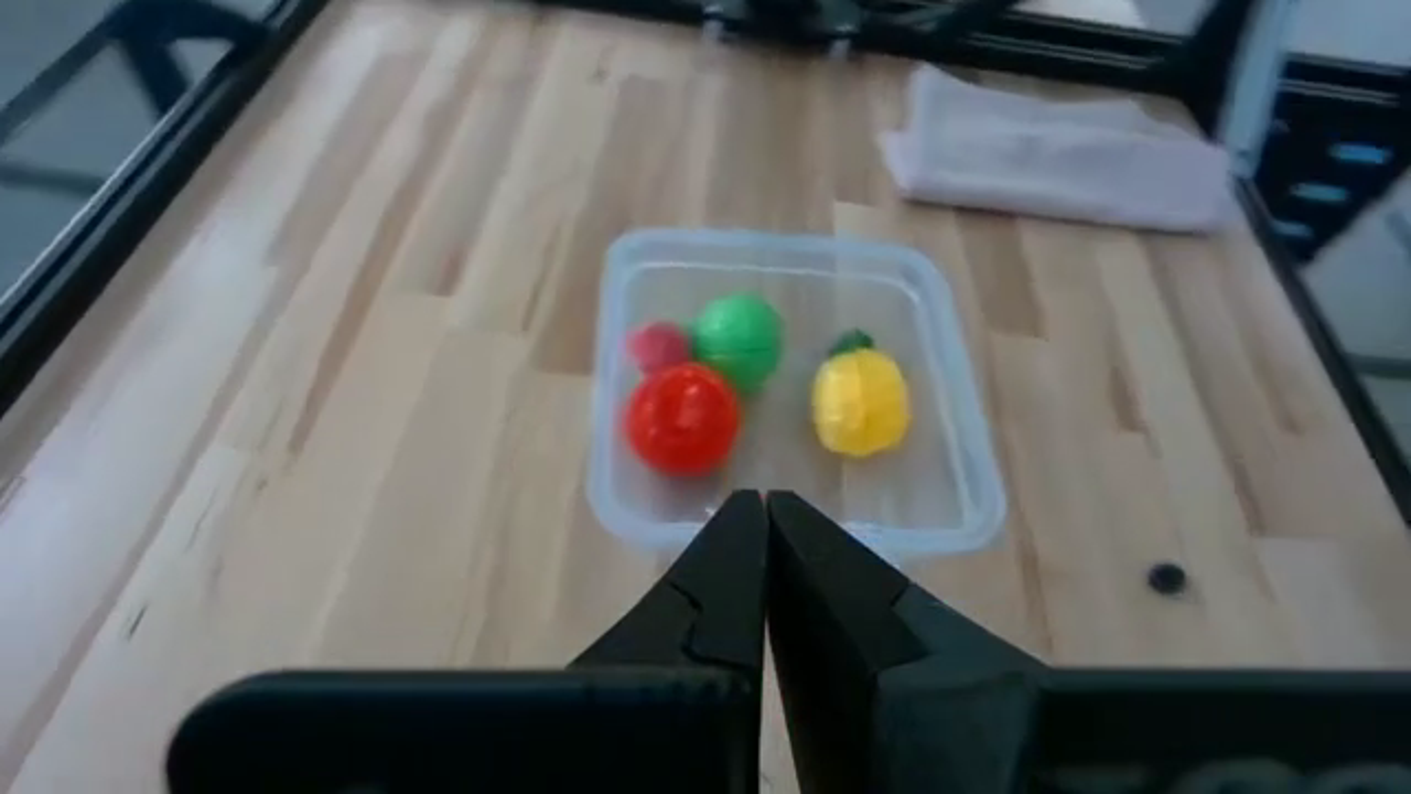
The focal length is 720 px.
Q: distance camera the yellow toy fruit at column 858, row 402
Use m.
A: About 0.354 meters.
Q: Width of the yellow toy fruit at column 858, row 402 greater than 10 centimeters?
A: no
